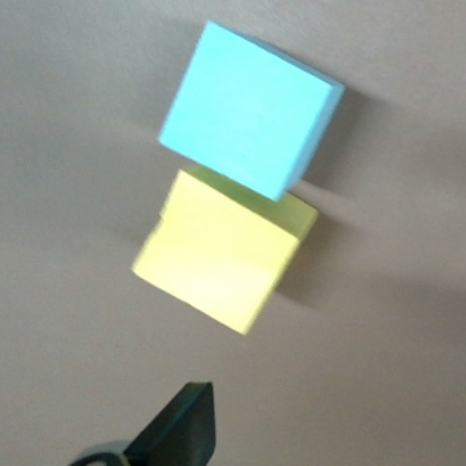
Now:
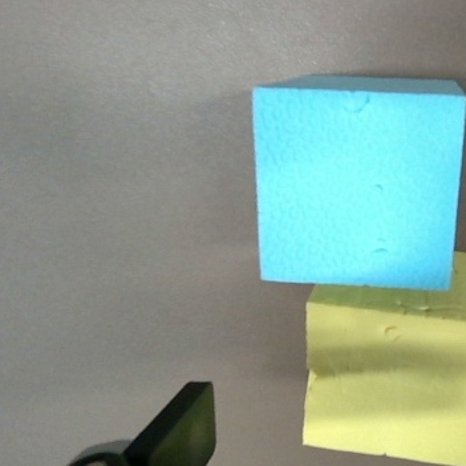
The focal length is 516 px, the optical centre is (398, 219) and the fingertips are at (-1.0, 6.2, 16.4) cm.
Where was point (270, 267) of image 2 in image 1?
[166, 135]
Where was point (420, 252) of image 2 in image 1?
[267, 168]
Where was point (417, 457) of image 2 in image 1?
[210, 313]
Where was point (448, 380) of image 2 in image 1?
[249, 262]
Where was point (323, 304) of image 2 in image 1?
[191, 176]
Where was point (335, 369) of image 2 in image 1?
[179, 222]
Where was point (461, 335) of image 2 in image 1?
[270, 233]
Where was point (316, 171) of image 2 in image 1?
[225, 89]
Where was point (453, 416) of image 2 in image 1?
[244, 291]
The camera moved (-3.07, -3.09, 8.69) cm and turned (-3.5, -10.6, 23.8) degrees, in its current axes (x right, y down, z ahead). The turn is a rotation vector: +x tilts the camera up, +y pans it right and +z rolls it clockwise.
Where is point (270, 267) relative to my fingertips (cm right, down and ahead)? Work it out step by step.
Same point in image 1: (166, 135)
Lens distortion: small
Corrected for the turn = (166, 135) rotated by (3.5, 10.6, -23.8) degrees = (251, 186)
Parallax in y = 186 - 267 = -81 px
Pixels from centre = 186 - 219 = -33 px
Depth = (focal length * move down - pixels from centre * move ahead) / parallax = (516 * (-3.09) - (-33) * 8.69) / (-81) = (-1594.44 - (-286.77)) / (-81) = -1307.67 / (-81) = 16.1 cm
Right of the camera = (x - centre x) * depth / focal length = (270 - 398) * 16.1 / 516 = -4.0 cm
Down from the camera = (y - centre y) * depth / focal length = (267 - 219) * 16.1 / 516 = 1.5 cm
From the fingertips = (right, down, depth) - fingertips = (-4.0, 1.5, 16.1) - (-1.0, 6.2, 16.4) = (-3.0, -4.7, -0.3) cm
Between the fingers? no
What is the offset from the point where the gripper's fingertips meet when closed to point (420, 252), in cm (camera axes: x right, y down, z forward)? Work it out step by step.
Same point in image 1: (267, 168)
Lens distortion: small
Corrected for the turn = (267, 168) rotated by (3.5, 10.6, -23.8) degrees = (347, 176)
Parallax in y = 176 - 252 = -76 px
Pixels from centre = 176 - 219 = -43 px
Depth = (focal length * move down - pixels from centre * move ahead) / parallax = (516 * (-3.09) - (-43) * 8.69) / (-76) = (-1594.44 - (-373.67)) / (-76) = -1220.77 / (-76) = 16.1 cm
Right of the camera = (x - centre x) * depth / focal length = (420 - 398) * 16.1 / 516 = 0.7 cm
Down from the camera = (y - centre y) * depth / focal length = (252 - 219) * 16.1 / 516 = 1.0 cm
From the fingertips = (right, down, depth) - fingertips = (0.7, 1.0, 16.1) - (-1.0, 6.2, 16.4) = (1.7, -5.2, -0.3) cm
Between the fingers? no
